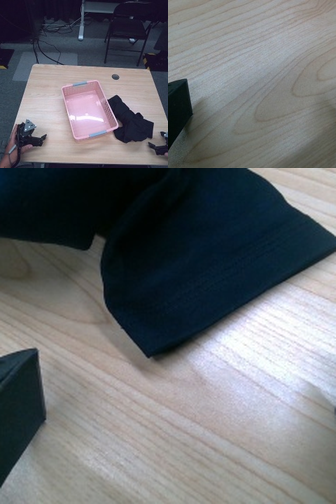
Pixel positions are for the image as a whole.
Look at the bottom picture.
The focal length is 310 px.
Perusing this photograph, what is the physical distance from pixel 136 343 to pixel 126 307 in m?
0.016

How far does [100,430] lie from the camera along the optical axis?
95 mm

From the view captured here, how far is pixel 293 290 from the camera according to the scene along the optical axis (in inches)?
4.77

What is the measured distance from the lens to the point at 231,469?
9.1 centimetres

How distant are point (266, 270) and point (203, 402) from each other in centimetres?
5.9

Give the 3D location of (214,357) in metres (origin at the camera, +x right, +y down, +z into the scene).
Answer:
(0.016, 0.008, 0.107)

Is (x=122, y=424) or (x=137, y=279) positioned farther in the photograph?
(x=137, y=279)

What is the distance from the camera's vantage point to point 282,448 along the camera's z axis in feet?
0.310

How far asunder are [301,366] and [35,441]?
91 millimetres

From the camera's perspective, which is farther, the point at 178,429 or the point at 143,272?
the point at 143,272

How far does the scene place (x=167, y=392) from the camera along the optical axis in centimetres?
10.1

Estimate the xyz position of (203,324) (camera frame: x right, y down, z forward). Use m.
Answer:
(0.013, -0.004, 0.108)

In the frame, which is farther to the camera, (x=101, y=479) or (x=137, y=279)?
(x=137, y=279)

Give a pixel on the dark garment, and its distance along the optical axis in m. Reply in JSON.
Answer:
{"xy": [200, 258], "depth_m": 0.124}

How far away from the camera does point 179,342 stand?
10.5cm

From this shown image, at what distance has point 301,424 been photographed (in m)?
0.098

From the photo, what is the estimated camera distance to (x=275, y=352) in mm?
109

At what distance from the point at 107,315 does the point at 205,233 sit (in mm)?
56
